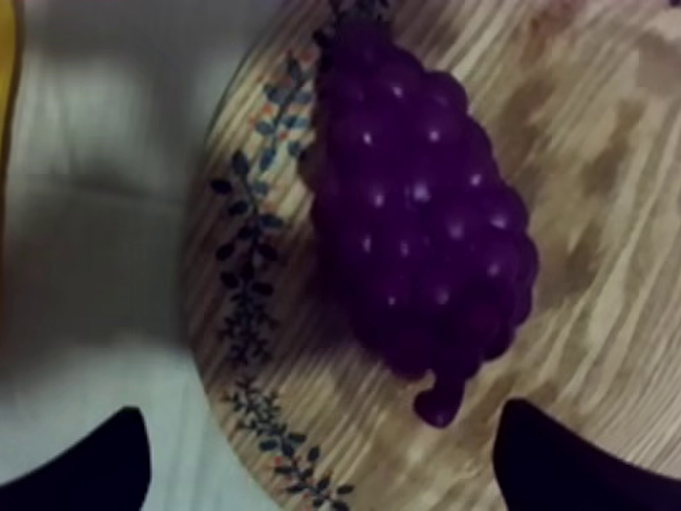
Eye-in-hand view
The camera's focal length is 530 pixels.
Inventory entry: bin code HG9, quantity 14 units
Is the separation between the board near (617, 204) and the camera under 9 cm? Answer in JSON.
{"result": false}

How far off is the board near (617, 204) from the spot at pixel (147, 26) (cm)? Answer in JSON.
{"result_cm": 20.6}

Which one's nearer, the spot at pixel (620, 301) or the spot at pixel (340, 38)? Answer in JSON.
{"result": "spot at pixel (340, 38)"}

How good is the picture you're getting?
Dim and somewhat blurry.

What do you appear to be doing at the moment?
I seem to be reaching toward the purple item between my open fingers, perhaps to pick it up.

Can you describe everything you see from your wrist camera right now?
A purple toy bunch of grapes lies on a round wood-grain surface decorated with a border of dark leafy sprigs and small orange-red dots. The surface rests on something pale, and a bit of a yellow object shows at the left edge. My two dark gripper fingers are visible at the bottom corners.

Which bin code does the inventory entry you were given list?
The entry lists bin code HG9.

